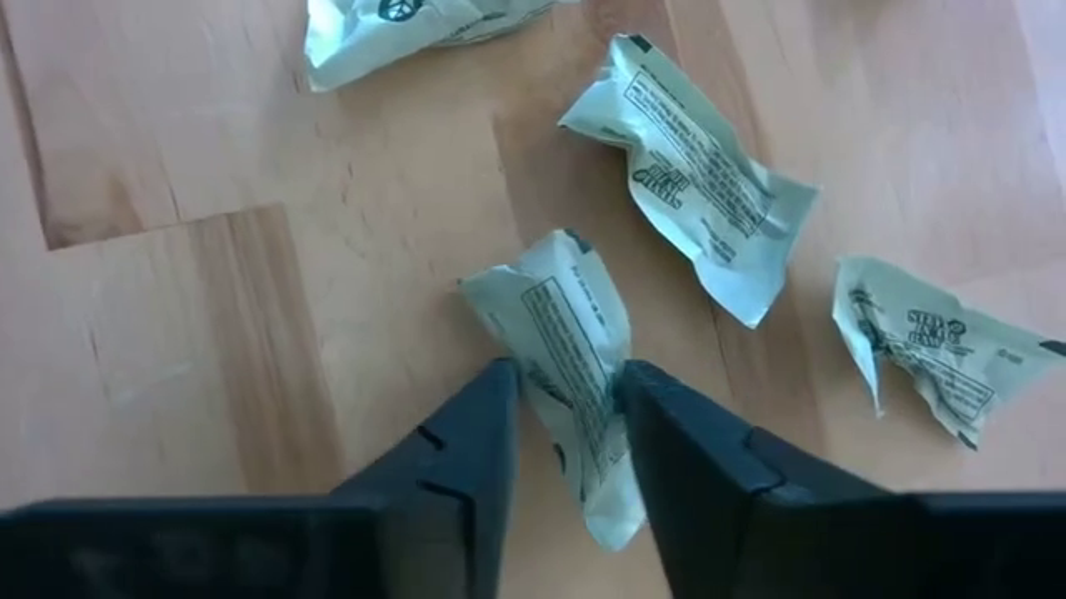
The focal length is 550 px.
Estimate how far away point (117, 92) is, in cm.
10.3
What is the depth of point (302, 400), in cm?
10.5
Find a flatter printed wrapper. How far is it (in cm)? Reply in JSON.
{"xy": [545, 301], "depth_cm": 10.0}
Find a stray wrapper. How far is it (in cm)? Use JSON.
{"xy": [723, 207], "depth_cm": 11.2}
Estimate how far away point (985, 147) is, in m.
0.13
